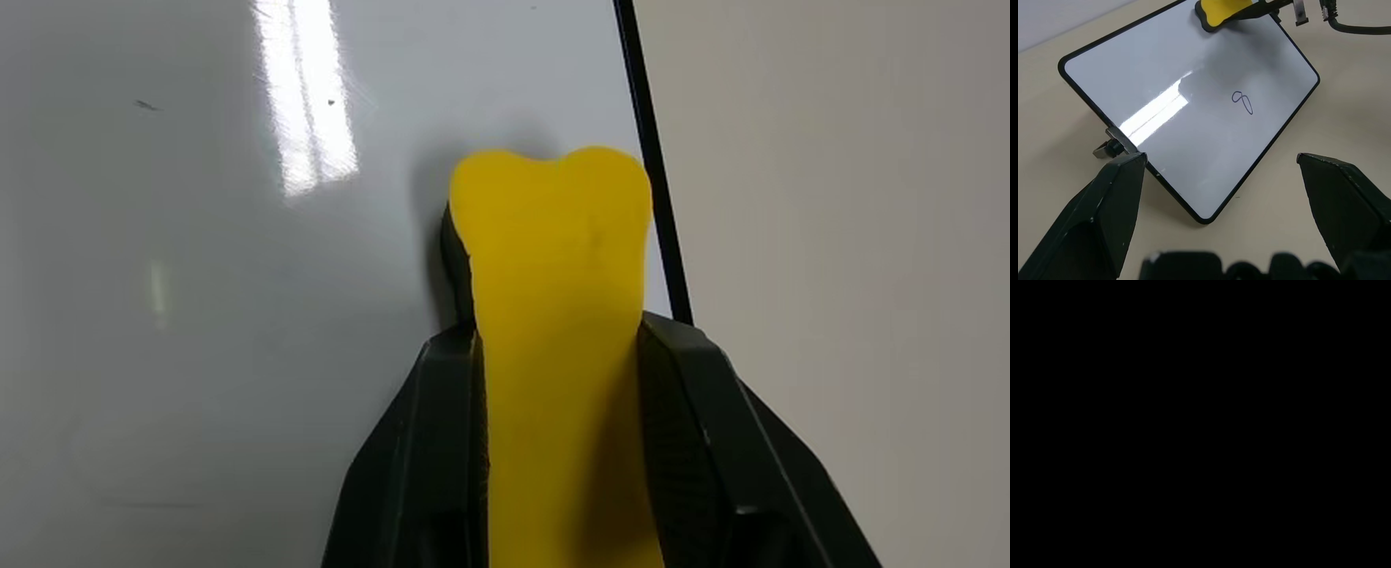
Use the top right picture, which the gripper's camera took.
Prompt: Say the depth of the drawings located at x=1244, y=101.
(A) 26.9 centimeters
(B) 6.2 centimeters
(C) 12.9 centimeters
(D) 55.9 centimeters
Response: A

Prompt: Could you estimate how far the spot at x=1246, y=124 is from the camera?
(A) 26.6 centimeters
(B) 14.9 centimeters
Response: A

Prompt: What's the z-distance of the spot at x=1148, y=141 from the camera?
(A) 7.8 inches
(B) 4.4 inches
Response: A

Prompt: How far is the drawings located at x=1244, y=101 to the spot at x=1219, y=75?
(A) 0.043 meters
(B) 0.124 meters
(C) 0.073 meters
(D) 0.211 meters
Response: A

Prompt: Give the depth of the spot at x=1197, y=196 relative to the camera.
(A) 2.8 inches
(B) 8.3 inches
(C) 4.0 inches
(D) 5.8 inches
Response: B

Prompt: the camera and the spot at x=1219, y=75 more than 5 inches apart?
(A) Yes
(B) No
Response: A

